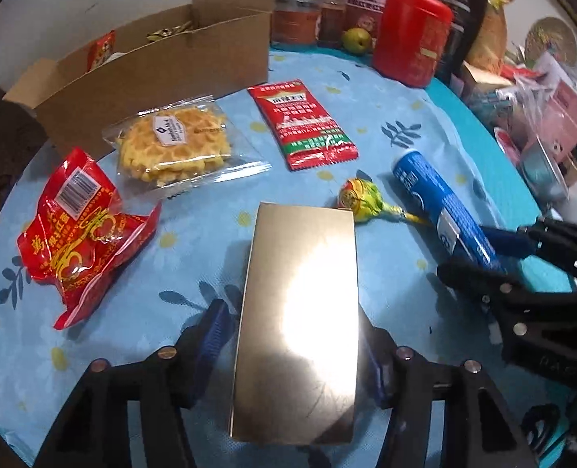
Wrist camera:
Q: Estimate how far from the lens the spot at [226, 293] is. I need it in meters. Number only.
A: 0.123
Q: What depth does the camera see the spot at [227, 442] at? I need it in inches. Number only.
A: 3.3
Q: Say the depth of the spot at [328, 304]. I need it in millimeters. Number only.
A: 93
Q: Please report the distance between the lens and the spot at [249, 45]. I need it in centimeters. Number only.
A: 18.6
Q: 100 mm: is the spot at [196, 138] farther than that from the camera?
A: Yes.
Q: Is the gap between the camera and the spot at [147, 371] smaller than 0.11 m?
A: Yes.
